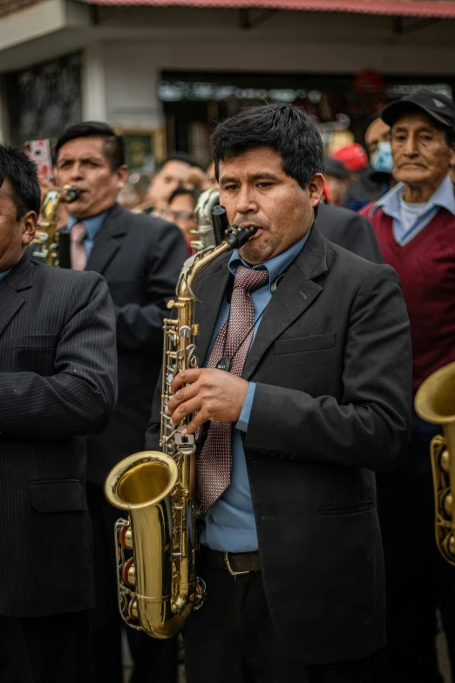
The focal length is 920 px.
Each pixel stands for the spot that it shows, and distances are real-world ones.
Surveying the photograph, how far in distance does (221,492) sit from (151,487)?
0.31 m

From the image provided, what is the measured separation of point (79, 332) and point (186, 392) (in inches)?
30.7

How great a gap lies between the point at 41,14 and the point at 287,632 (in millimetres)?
10384

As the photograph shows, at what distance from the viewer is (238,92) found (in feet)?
42.5

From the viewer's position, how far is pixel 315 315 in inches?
108

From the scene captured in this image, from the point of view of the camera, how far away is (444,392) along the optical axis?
9.18 feet

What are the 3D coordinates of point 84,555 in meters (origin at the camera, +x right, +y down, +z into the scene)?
(-0.51, 0.75, 3.26)

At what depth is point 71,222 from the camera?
491 cm

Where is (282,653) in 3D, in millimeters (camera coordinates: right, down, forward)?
(161, 910, 2688)

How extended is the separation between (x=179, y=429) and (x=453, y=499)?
0.87 meters

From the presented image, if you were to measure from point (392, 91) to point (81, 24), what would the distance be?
4811 mm

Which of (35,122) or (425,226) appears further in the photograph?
(35,122)

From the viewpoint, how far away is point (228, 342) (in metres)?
2.90

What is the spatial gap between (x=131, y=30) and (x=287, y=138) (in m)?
9.42

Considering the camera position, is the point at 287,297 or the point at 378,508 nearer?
the point at 287,297

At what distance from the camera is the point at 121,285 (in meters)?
4.64

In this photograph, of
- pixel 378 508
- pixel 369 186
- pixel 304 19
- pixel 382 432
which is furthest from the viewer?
pixel 304 19

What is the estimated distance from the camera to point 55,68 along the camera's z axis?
13016 mm

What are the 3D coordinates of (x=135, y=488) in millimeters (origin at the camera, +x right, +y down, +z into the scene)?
(-297, 473, 2975)

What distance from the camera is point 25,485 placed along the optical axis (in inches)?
124

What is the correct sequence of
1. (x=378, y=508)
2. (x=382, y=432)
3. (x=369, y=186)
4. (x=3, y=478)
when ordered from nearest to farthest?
(x=382, y=432) < (x=3, y=478) < (x=378, y=508) < (x=369, y=186)

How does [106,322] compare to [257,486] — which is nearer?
[257,486]

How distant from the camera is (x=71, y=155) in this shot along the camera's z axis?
15.9 ft
